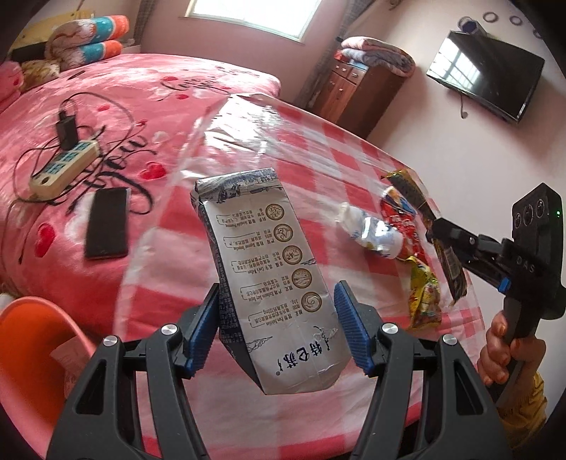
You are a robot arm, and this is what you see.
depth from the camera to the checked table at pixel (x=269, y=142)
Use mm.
327 millimeters.
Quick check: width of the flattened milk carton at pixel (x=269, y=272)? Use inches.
2.2 inches.
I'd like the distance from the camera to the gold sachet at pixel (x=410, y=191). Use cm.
16.3 centimeters.
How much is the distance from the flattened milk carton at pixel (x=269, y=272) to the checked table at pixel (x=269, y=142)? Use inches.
10.7 inches.
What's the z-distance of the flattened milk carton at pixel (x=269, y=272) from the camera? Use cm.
11.0 centimeters.
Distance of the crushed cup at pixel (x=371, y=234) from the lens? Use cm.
25.1 centimeters.
